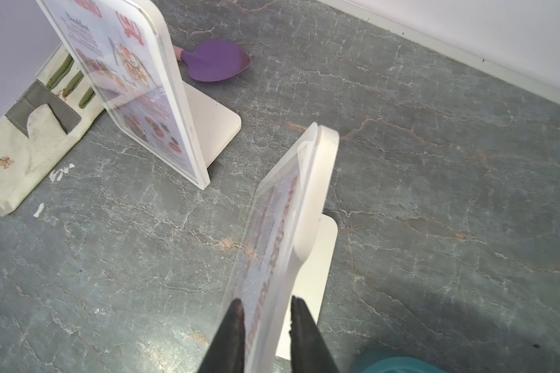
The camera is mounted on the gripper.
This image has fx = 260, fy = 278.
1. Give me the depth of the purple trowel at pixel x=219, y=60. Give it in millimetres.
382 millimetres
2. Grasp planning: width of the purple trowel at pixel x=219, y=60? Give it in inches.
3.7 inches
